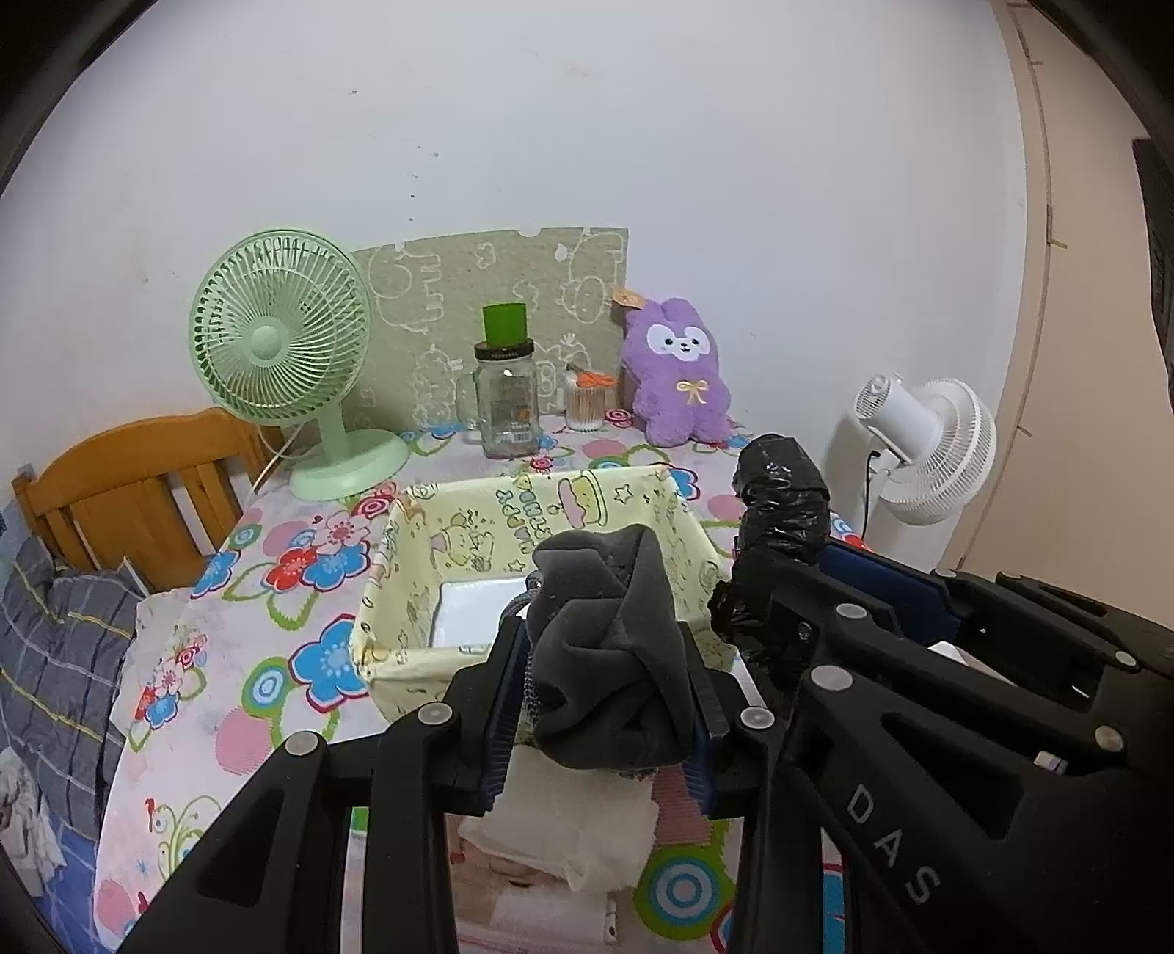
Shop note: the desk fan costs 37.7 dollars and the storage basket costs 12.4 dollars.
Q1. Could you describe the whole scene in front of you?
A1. You are at a table with a brightly patterned cloth in a room with pale walls, and your gripper is holding a bunched dark grey cloth near an open fabric basket. Behind the basket are a green fan, a glass mug jar, a container of cotton swabs and a purple plush toy. A wooden chair stands to the left and a white fan is off to the right.

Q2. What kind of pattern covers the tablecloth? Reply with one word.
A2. Floral

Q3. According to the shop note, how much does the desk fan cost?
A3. The desk fan costs 37.7 dollars.

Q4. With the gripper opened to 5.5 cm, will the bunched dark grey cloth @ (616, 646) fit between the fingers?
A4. Yes

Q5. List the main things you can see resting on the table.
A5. Fan, glass jar, cotton swabs, plush toy, fabric basket, white cloth or tissue

